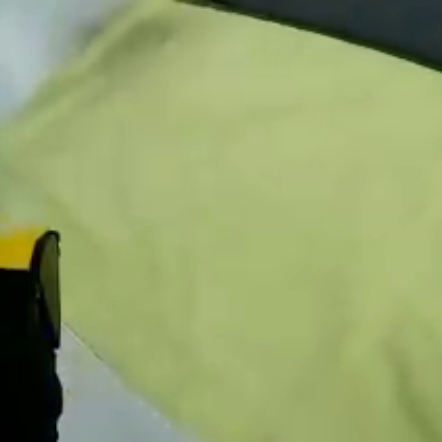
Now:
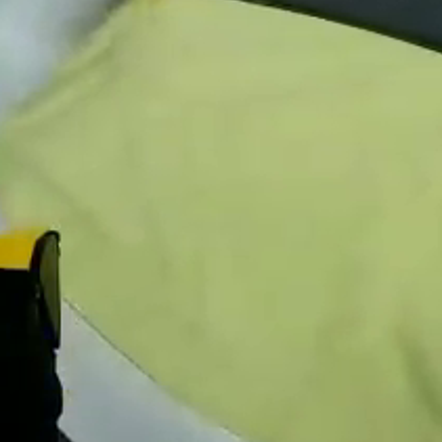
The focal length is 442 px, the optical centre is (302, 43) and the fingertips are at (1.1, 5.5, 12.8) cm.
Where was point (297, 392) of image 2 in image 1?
[285, 407]
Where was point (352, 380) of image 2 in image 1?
[341, 397]
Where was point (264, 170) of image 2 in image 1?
[259, 186]
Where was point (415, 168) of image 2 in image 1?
[410, 188]
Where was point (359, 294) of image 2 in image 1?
[349, 311]
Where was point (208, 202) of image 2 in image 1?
[201, 216]
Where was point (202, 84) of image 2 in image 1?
[198, 98]
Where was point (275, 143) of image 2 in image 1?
[270, 159]
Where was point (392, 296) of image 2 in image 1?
[383, 315]
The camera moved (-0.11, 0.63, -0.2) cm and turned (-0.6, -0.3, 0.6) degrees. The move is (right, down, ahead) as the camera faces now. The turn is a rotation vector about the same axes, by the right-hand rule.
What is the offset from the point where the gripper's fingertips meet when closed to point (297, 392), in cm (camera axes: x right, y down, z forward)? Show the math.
Same point in image 1: (285, 407)
Lens distortion: too large to triangulate
Estimated depth ≈ 14.0 cm
Right of the camera ≈ -0.2 cm
Down from the camera ≈ 14.3 cm
From the fingertips = (right, down, depth) − fingertips = (-0.2, 14.3, 14.0) − (1.1, 5.5, 12.8) = (-1.3, 8.8, 1.2) cm
Between the fingers? no
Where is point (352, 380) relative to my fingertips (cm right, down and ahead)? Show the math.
Same point in image 1: (341, 397)
Lens distortion: too large to triangulate
Estimated depth ≈ 14.1 cm
Right of the camera ≈ 2.0 cm
Down from the camera ≈ 13.7 cm
From the fingertips = (right, down, depth) − fingertips = (2.0, 13.7, 14.1) − (1.1, 5.5, 12.8) = (0.9, 8.2, 1.3) cm
Between the fingers? no
